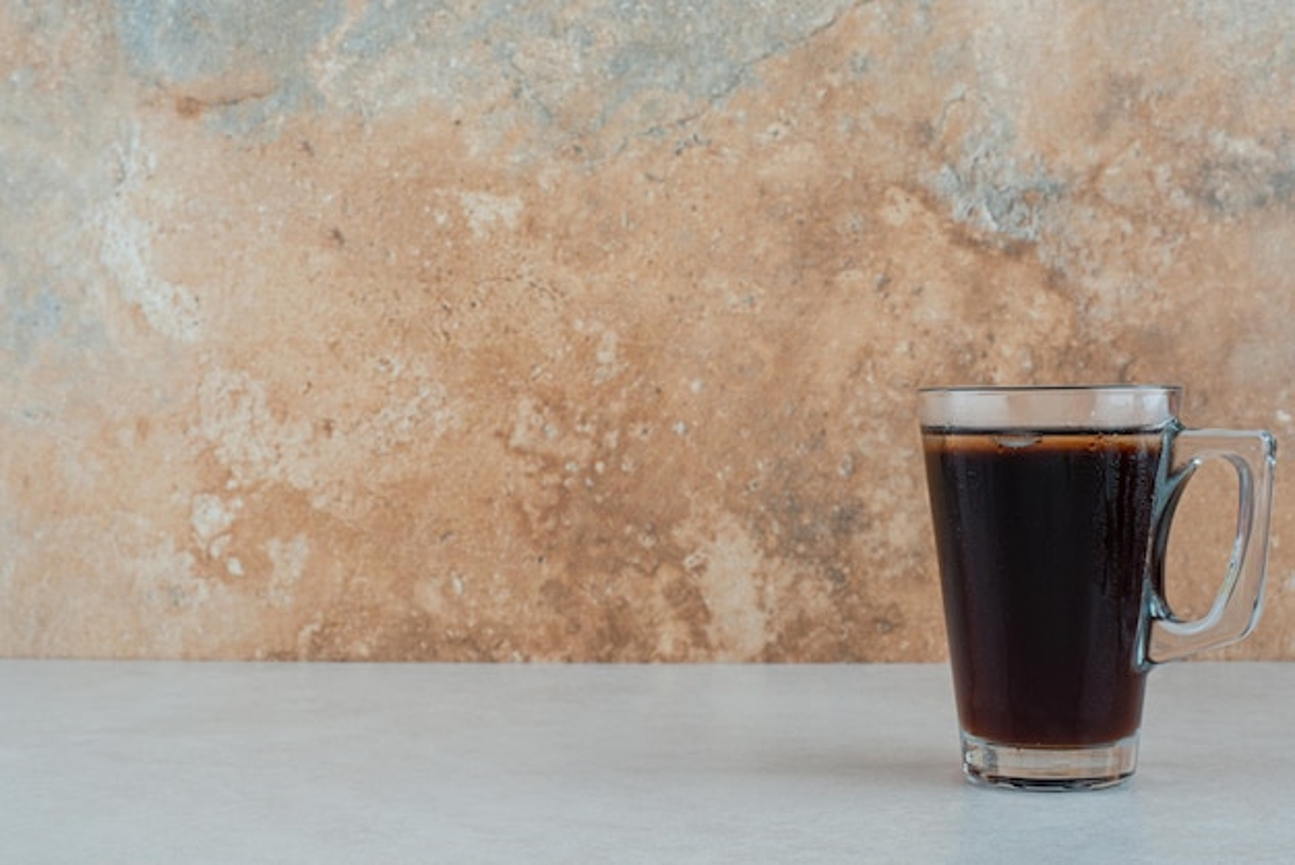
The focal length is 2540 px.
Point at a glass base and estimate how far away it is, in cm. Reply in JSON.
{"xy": [1047, 764], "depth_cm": 78.8}
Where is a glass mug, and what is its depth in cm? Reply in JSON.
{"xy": [1072, 568], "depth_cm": 78.6}
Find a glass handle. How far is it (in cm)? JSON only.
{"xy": [1244, 547], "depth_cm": 80.7}
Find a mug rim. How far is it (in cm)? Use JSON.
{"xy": [1049, 406], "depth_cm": 77.6}
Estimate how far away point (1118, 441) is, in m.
0.782
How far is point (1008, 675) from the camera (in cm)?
79.0
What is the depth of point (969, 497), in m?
0.795
